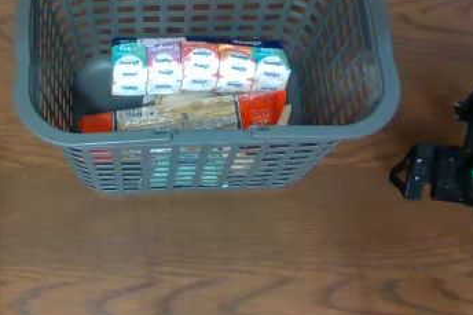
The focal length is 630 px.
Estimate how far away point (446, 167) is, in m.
0.729
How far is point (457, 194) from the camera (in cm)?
73.0
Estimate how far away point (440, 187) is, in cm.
72.9
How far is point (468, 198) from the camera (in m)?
0.729
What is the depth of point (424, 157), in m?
0.748
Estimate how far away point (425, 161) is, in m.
0.748
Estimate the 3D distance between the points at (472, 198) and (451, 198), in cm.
2.1
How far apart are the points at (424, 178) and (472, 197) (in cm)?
5.7
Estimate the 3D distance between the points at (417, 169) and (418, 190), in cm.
2.6
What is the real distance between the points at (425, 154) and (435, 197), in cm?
5.5
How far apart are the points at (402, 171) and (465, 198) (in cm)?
9.8
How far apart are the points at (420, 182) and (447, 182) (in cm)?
3.3
